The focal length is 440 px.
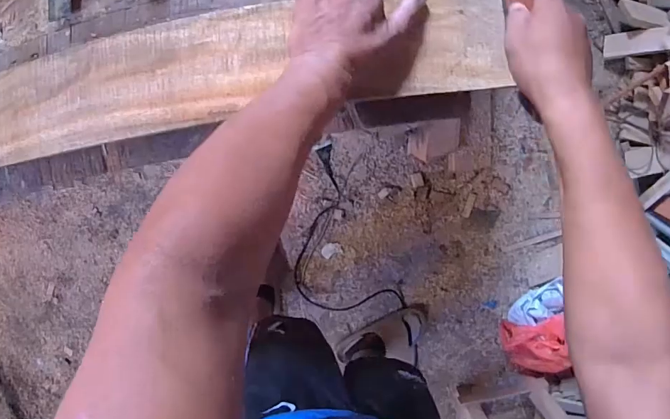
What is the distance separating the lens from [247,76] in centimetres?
41.7

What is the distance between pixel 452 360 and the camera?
1.320 meters

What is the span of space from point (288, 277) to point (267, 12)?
0.963m

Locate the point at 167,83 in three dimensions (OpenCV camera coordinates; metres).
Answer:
(-0.175, -0.125, 0.412)

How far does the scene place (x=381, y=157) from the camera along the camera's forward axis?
118.4 centimetres

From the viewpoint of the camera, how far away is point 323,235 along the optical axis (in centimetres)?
125.9

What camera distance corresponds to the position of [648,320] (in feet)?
0.820

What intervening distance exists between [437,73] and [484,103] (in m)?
0.767

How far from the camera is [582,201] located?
0.293 meters

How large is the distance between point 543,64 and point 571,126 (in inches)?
2.27

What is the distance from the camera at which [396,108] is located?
1.495ft

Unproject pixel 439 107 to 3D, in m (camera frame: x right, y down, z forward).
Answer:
(0.113, -0.111, 0.458)

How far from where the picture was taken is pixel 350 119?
1.498 feet

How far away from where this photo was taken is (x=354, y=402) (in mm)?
645

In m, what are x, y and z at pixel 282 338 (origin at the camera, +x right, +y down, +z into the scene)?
(-0.110, 0.257, 0.850)
